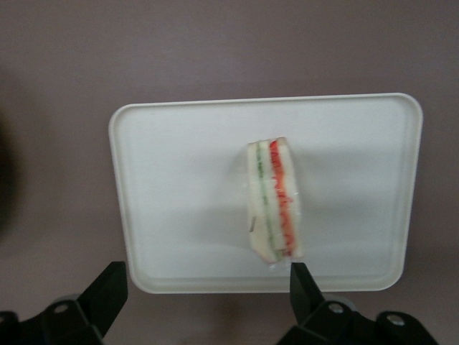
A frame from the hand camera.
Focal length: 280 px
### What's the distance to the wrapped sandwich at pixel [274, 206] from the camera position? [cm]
29.2 cm

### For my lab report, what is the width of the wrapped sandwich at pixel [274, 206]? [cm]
5.2 cm

